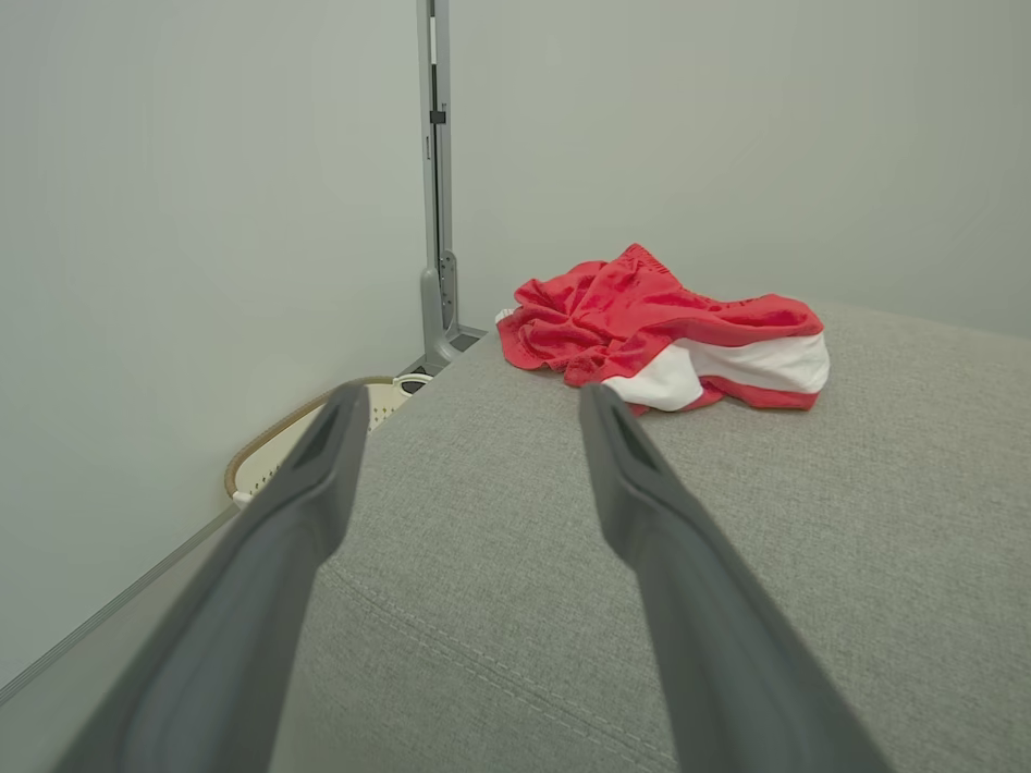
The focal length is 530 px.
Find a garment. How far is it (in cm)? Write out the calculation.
Location: (608, 323)
Endpoints: (521, 286), (818, 391)
Apparent size = sqrt((818 - 521)**2 + (391 - 286)**2) = 315 px
Physical size ~ 23.3 cm
Depth = focal length * physical size / apparent size = 530 * 23.3 / 315 = 39.2 cm
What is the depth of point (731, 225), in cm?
78.6
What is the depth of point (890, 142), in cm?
64.7
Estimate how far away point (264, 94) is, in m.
0.577
